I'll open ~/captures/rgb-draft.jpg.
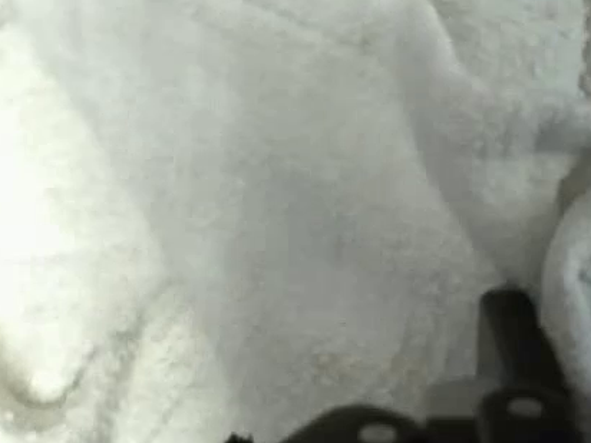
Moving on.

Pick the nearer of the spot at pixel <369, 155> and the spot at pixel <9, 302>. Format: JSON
{"answer": "spot at pixel <369, 155>"}

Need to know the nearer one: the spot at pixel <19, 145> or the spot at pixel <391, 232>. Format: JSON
{"answer": "spot at pixel <391, 232>"}

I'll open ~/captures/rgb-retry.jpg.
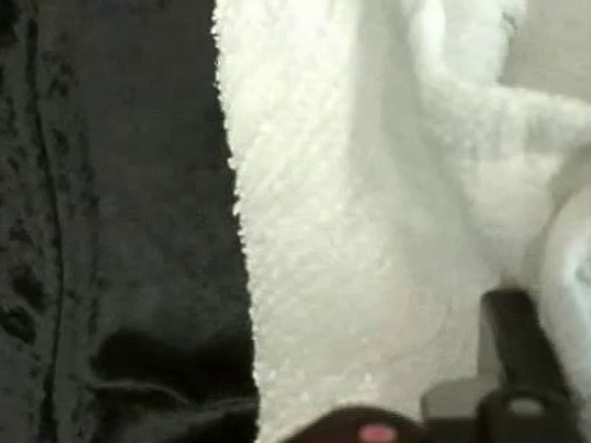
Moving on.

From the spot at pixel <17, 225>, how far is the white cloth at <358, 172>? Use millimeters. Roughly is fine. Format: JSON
{"answer_mm": 304}

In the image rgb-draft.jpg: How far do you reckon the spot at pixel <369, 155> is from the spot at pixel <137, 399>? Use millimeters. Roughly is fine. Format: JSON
{"answer_mm": 82}

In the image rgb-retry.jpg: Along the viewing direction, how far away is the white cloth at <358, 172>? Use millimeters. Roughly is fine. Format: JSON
{"answer_mm": 181}

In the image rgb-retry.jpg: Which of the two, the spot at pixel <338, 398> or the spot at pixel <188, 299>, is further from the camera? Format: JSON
{"answer": "spot at pixel <188, 299>"}

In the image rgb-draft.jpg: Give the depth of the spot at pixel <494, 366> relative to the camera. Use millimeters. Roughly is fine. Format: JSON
{"answer_mm": 144}

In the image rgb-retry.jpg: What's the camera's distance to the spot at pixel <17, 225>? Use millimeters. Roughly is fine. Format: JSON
{"answer_mm": 457}

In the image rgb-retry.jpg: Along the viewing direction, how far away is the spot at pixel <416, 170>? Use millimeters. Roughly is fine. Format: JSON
{"answer_mm": 176}

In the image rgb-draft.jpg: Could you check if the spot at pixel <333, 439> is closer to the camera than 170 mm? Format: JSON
{"answer": true}

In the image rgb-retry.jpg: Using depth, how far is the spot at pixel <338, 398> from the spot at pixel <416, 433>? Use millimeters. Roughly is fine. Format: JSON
{"answer_mm": 64}

